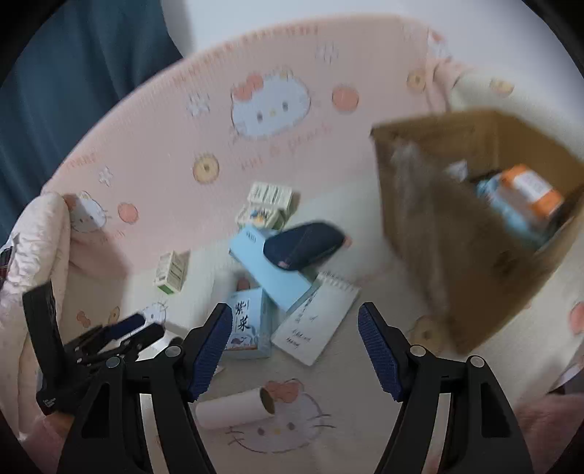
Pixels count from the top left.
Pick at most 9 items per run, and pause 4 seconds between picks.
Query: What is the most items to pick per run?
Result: 9 items
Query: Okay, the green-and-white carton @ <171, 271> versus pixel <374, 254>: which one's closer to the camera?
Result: pixel <374, 254>
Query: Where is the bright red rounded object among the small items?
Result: The rounded object among the small items is dark navy or black, not red, and it lies near the middle.
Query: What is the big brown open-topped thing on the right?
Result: a cardboard box
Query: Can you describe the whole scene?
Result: A group of small items, including packets and a dark rounded object, lies on a pale pink cloth with a cartoon print. An open container with more items inside stands on the right. Black gripper parts reach in from the bottom and left edges.
